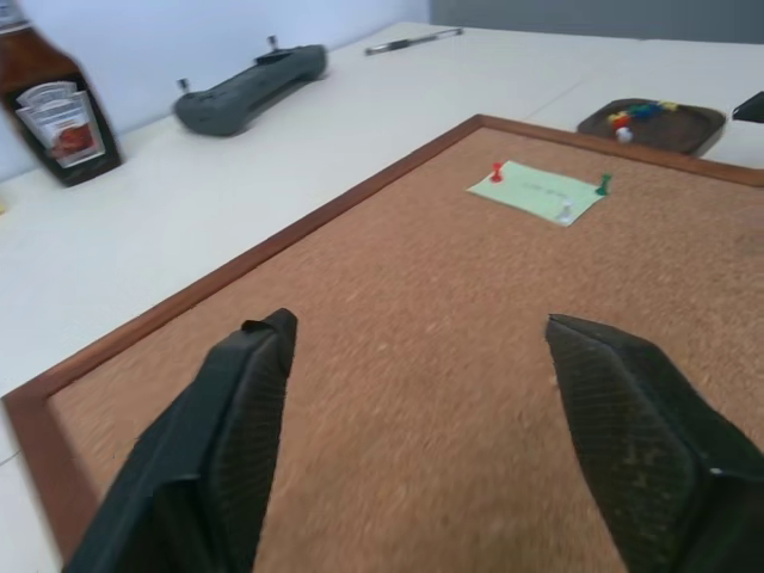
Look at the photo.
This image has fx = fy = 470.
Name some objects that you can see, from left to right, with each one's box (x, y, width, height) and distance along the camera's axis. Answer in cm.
- brown sauce bottle: [0, 0, 122, 186], 42.3 cm
- cork board: [47, 121, 717, 452], 18.7 cm
- gray hole punch: [173, 36, 154, 100], 48.7 cm
- green paper note: [469, 161, 135, 66], 29.6 cm
- brown tray: [578, 98, 148, 57], 34.1 cm
- push pin: [615, 127, 19, 16], 34.4 cm

